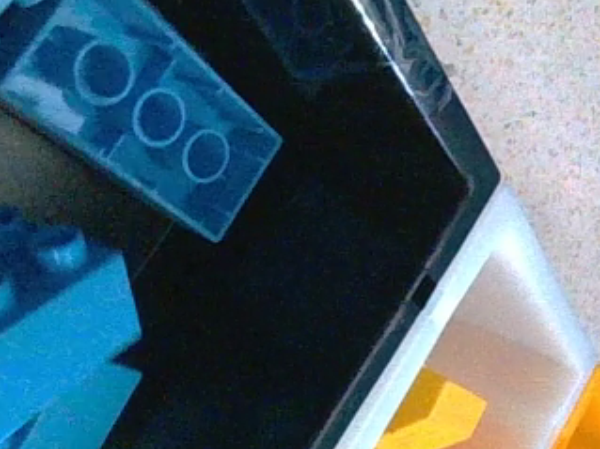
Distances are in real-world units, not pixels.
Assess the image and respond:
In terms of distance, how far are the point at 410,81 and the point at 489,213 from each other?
0.156 ft

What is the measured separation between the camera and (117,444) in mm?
179

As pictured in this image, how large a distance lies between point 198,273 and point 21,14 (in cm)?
7.5

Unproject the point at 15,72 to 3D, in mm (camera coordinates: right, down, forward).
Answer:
(-51, -27, 144)

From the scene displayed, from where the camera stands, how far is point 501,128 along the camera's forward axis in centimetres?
31.0

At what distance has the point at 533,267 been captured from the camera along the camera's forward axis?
0.20m

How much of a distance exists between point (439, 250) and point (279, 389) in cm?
4.8

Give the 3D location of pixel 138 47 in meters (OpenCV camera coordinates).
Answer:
(-0.032, -0.036, 0.158)

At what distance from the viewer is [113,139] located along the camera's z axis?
16.0 cm

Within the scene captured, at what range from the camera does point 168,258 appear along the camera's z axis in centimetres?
20.1

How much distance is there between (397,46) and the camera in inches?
5.24

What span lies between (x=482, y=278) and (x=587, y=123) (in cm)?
19.5

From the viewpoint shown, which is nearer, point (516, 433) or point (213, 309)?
point (213, 309)

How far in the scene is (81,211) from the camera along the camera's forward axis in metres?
0.19

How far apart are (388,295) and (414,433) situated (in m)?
0.07

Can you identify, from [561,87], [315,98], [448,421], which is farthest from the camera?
[561,87]

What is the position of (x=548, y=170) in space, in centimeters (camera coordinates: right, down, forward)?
(12.2, -2.7, 34.9)

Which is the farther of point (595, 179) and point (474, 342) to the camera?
point (595, 179)

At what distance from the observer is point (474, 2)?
272mm

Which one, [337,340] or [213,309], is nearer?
[337,340]

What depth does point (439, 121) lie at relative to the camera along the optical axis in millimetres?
148

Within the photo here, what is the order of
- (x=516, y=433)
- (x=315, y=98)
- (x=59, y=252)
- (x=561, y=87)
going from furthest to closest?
(x=561, y=87)
(x=516, y=433)
(x=315, y=98)
(x=59, y=252)

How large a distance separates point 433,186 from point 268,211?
0.05 m
